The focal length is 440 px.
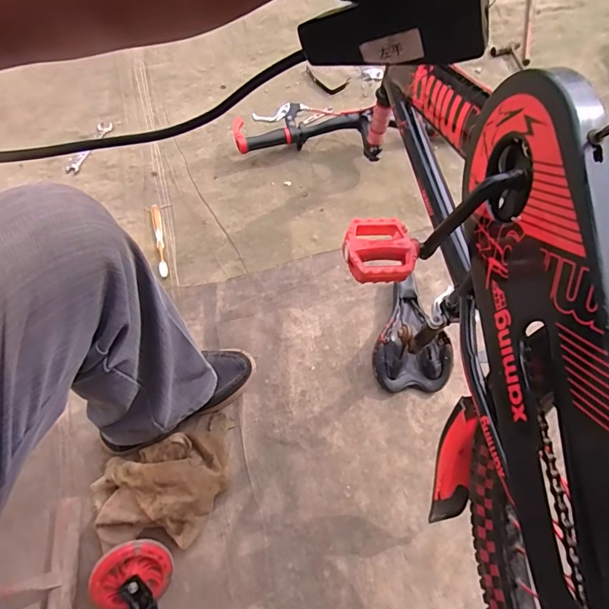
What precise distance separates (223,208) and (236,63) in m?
0.392

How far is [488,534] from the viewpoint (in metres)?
0.505

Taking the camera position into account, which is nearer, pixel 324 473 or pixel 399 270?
pixel 399 270

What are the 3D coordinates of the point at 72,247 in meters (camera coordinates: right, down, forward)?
(-0.184, -0.045, 0.347)

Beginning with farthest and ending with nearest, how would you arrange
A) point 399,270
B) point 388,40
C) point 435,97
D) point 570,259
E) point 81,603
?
point 81,603 → point 435,97 → point 399,270 → point 570,259 → point 388,40

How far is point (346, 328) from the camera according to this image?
2.682ft

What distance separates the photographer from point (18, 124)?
39.90 inches

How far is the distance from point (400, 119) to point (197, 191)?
45.7 centimetres

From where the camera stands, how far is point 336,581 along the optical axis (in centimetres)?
66.4

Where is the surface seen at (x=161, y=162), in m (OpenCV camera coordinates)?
(-0.319, -0.316, 0.977)

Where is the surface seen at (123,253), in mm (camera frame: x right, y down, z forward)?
(-168, -48, 406)

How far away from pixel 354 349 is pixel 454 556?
1.183 feet

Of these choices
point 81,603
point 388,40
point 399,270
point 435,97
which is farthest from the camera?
point 81,603

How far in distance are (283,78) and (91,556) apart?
3.367 feet

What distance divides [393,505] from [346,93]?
0.883 metres

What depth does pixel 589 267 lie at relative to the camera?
28.3 centimetres

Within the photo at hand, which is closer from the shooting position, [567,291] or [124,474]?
[567,291]

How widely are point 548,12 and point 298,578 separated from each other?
53.98 inches

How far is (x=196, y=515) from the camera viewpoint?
64.9 centimetres

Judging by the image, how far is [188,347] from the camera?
596 millimetres

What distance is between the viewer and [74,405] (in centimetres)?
74.8

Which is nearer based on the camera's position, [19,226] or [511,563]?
[19,226]

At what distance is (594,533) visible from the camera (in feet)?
0.971
